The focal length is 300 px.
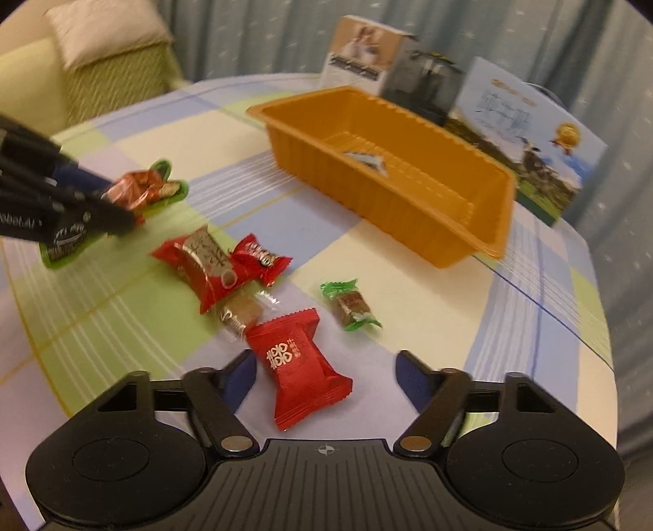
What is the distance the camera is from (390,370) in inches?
7.54

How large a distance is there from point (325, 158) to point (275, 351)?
17.6cm

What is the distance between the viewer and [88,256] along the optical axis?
180 mm

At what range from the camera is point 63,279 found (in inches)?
6.36

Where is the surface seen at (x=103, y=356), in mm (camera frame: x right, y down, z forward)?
(-132, 44, 142)

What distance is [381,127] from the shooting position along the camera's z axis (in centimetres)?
37.9

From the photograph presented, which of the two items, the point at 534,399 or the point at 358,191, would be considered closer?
the point at 534,399

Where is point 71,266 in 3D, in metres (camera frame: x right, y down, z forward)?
(-0.191, -0.012, 0.170)

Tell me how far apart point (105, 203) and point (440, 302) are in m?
0.255

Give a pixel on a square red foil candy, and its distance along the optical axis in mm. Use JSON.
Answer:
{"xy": [296, 368], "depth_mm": 151}

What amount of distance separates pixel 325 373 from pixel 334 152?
6.87 inches

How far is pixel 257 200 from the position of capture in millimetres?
267

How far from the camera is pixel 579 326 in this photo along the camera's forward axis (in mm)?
281

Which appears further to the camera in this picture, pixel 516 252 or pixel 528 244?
pixel 528 244

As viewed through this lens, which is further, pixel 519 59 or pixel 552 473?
pixel 519 59

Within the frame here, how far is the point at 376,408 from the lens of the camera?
0.172 metres

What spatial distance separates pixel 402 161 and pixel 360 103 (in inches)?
4.10

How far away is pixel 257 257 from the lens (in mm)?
201
